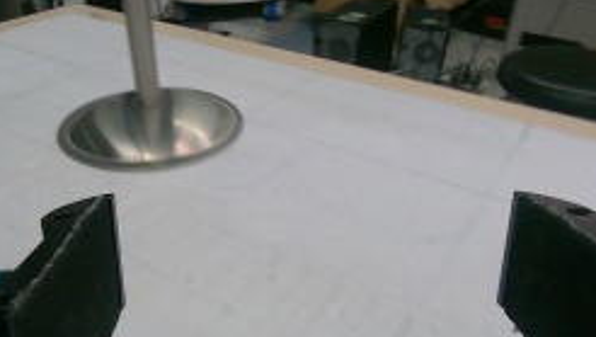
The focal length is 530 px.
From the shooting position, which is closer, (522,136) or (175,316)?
(175,316)

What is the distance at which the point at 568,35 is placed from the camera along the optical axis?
1795 millimetres

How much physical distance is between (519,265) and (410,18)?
6.308ft

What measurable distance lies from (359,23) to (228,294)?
1.624 m

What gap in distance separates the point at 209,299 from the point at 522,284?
0.615ft

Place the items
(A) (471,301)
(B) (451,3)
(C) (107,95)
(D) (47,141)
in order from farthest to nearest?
1. (B) (451,3)
2. (C) (107,95)
3. (D) (47,141)
4. (A) (471,301)

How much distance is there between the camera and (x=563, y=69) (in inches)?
44.68

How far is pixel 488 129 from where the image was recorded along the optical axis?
0.439 m

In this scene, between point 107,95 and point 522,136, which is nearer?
point 522,136

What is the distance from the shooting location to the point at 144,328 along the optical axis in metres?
0.240

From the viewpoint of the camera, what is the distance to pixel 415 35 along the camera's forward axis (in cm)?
180.4

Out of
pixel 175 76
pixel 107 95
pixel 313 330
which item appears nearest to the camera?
pixel 313 330

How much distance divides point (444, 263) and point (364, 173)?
0.100 meters

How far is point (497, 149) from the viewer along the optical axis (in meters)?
0.410

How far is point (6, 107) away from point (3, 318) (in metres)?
0.454

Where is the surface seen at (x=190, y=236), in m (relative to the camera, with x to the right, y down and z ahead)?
(-0.064, 0.040, 0.303)

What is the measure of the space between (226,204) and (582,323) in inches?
10.45

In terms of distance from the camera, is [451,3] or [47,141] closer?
[47,141]

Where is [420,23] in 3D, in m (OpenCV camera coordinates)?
(0.404, -0.482, 1.835)

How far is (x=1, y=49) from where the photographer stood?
579 mm

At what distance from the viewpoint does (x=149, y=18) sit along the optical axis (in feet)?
1.247

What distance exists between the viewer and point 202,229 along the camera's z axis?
310 mm

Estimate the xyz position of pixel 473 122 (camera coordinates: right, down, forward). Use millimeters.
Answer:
(144, -37, 451)
